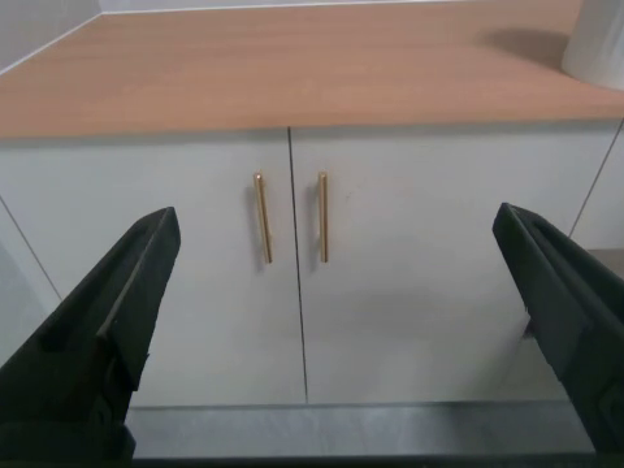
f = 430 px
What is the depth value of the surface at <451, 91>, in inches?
21.0
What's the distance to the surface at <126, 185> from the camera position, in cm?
56.2
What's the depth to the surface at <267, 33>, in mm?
793
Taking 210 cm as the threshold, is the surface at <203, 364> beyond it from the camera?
No
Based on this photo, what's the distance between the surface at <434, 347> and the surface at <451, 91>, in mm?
501
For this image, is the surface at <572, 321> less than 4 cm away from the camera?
No
